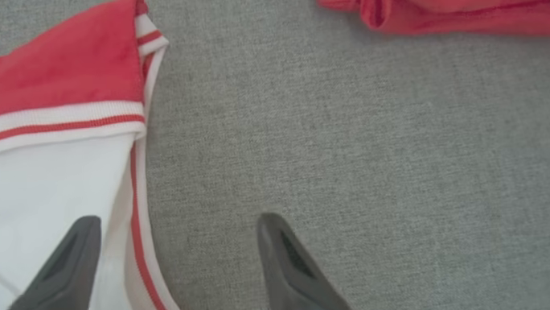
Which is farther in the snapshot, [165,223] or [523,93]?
[523,93]

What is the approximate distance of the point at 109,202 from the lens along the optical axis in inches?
5.30

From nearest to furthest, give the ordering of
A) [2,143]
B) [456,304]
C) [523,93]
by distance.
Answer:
[2,143] → [456,304] → [523,93]

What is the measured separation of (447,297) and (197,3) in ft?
0.559

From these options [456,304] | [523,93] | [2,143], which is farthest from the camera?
[523,93]

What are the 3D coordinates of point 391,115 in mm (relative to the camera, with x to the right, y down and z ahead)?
(49, -16, 190)

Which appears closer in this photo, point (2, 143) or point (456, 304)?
point (2, 143)

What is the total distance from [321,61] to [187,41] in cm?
6.2

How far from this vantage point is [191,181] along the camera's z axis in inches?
6.54

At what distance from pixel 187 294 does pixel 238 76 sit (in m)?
0.099

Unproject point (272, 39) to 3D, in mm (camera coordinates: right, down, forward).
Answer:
(-3, -53, 196)

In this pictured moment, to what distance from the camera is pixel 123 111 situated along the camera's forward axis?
0.495 ft

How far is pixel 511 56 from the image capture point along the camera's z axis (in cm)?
21.1

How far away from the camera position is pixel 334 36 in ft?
0.659

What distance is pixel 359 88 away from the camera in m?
0.193

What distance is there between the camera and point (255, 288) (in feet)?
0.511

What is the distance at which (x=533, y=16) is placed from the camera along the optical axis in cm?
19.7

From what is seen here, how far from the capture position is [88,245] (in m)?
0.087

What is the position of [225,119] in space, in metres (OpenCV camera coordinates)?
(-0.022, -0.016, 0.178)

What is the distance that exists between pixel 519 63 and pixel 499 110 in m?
0.028

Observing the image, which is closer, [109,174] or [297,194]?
[109,174]

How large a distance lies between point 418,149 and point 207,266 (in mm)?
103

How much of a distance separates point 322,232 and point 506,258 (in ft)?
0.245
